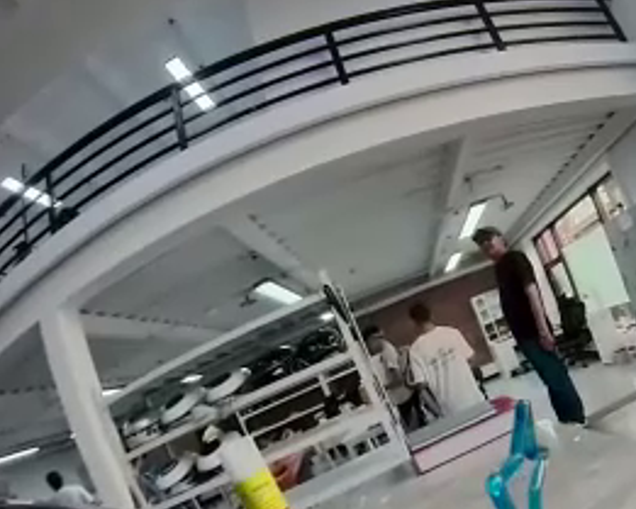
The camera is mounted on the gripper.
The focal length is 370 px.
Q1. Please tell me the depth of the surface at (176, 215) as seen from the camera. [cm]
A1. ~285.4 cm

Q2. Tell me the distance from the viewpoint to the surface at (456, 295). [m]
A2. ~5.567 m

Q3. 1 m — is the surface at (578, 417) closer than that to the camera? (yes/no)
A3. no

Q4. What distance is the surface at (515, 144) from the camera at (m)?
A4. ~3.537 m

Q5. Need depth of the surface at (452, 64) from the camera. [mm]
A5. ~2609 mm

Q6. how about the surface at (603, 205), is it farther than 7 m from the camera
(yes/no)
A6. no

